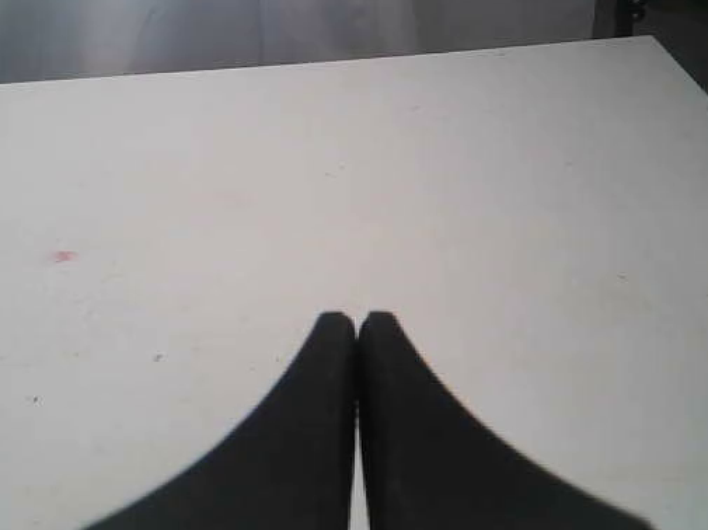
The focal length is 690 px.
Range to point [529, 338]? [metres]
approx. 0.362 m
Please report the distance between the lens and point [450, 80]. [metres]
approx. 0.605 m
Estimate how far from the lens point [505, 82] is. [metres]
approx. 0.595 m
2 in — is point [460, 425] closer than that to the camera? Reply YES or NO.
NO
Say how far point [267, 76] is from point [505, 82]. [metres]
approx. 0.219 m
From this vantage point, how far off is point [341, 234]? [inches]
approx. 17.4 in
